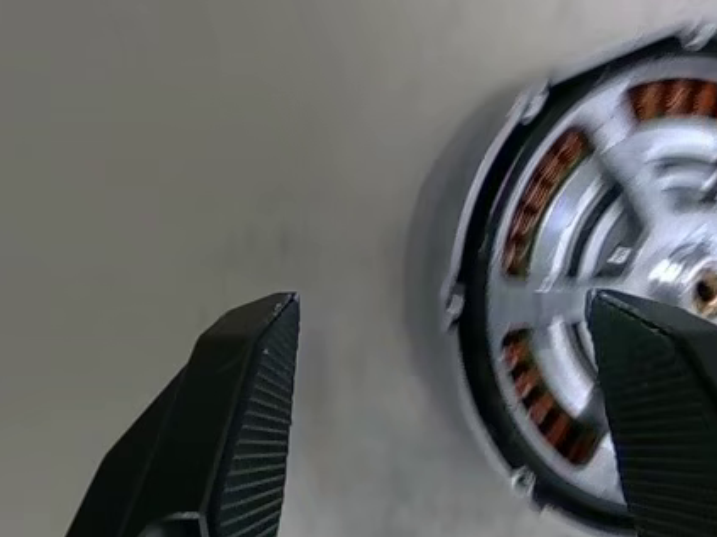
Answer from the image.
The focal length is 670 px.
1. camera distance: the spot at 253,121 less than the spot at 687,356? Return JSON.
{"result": false}
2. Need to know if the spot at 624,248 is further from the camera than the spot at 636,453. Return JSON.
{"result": true}
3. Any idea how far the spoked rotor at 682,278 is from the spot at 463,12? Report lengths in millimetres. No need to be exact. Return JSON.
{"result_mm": 64}
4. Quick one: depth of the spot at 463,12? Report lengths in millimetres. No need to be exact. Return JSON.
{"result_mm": 122}
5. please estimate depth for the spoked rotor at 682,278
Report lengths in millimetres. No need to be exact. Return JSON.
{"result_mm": 124}
